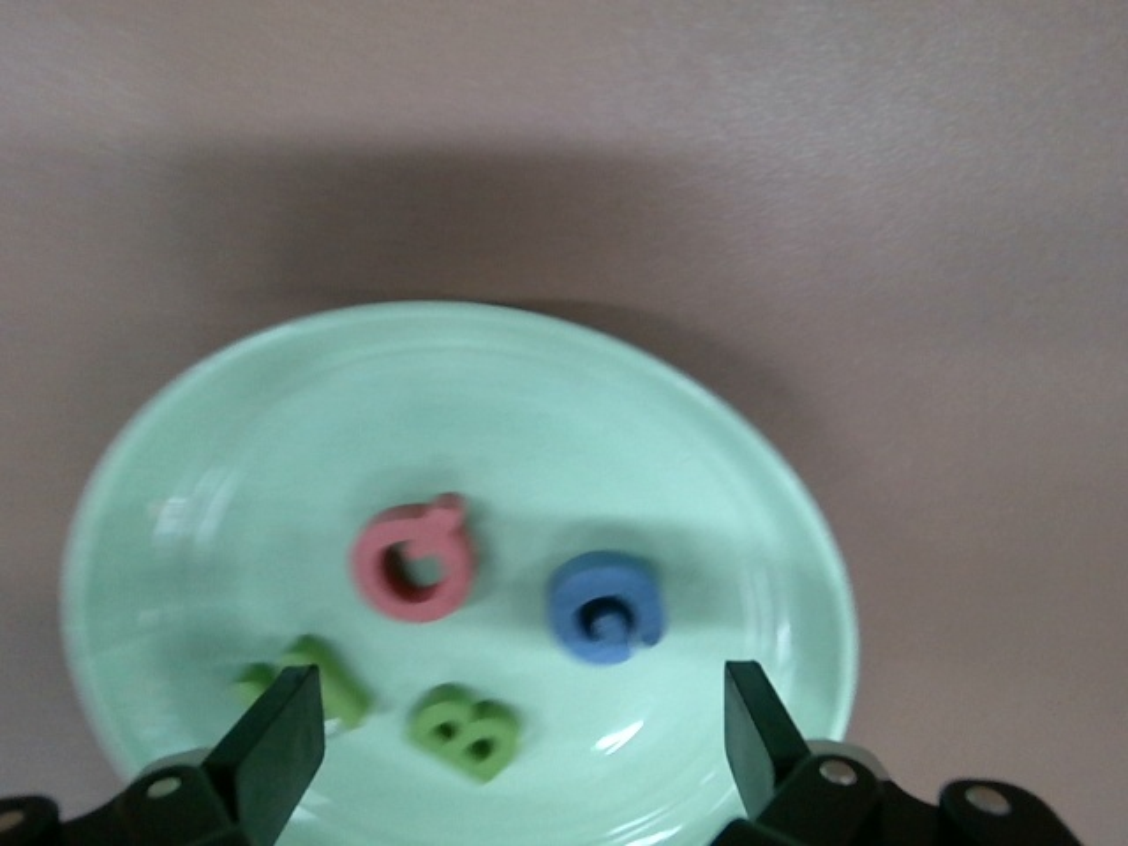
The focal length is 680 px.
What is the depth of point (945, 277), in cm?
15.7
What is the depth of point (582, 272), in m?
0.16
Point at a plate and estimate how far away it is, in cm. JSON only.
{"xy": [224, 510], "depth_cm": 17.9}
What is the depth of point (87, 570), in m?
0.17
